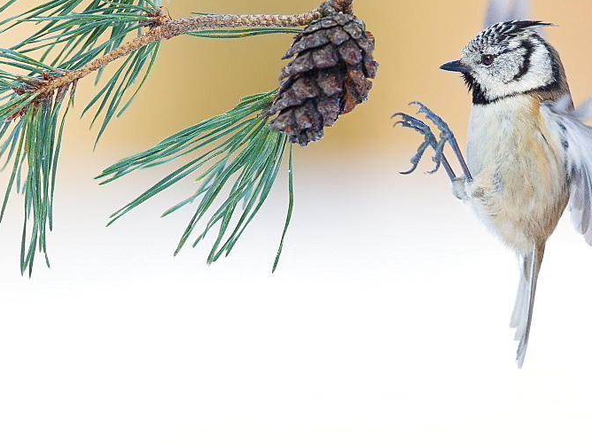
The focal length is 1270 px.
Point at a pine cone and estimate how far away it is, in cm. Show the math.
Position in the image: (323, 76)
Endpoints: (289, 135), (358, 19)
Size in pixels = sqrt((358 - 289)**2 + (135 - 19)**2) = 135 px
Real size ~ 3.9 cm
Distance from the camera = focal length * real size / size in pixels = 1270 * 3.9 / 135 = 36.7 cm
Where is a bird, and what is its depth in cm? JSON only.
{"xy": [534, 151], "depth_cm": 42.8}
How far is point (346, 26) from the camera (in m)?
0.366
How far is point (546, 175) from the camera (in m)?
0.432
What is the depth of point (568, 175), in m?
0.431
